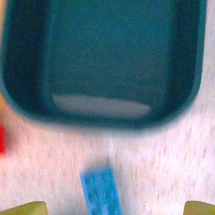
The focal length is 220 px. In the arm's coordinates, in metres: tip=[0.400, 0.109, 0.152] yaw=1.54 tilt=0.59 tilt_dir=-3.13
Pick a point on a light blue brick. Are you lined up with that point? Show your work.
Light blue brick: at (101, 201)
Spot straight below the gripper: (118, 179)
Offset right in the picture ≈ -0.016 m
Offset up in the picture ≈ -0.019 m
Picture right, in the arm's axes = (cos(yaw), sin(yaw)) = (cos(1.54), sin(1.54)) = (0.031, 1.000)
Picture up, in the arm's axes = (-sin(yaw), cos(yaw)) = (-1.000, 0.031)
Move = offset right · picture right + offset up · picture up = -0.016 · (0.031, 1.000) + (-0.019) · (-1.000, 0.031) = (0.019, -0.017) m
Goal = tip + move = (0.400, 0.109) + (0.019, -0.017) = (0.419, 0.092) m
Distance to move = √(0.019² + (-0.017)²) = 0.025 m
Lined up (within 0.02 m)? 0.025 ≥ 0.02, so no
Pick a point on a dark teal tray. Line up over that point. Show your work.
Dark teal tray: at (100, 64)
Spot straight below the gripper: (118, 179)
Offset right in the picture ≈ -0.018 m
Offset up in the picture ≈ 0.124 m
Picture right, in the arm's axes = (cos(yaw), sin(yaw)) = (cos(1.54), sin(1.54)) = (0.031, 1.000)
Picture up, in the arm's axes = (-sin(yaw), cos(yaw)) = (-1.000, 0.031)
Move = offset right · picture right + offset up · picture up = -0.018 · (0.031, 1.000) + 0.124 · (-1.000, 0.031) = (-0.125, -0.014) m
Goal = tip + move = (0.400, 0.109) + (-0.125, -0.014) = (0.275, 0.095) m
Distance to move = √((-0.125)² + (-0.014)²) = 0.126 m
Lined up to begin with (within 0.02 m)? 0.126 ≥ 0.02, so no
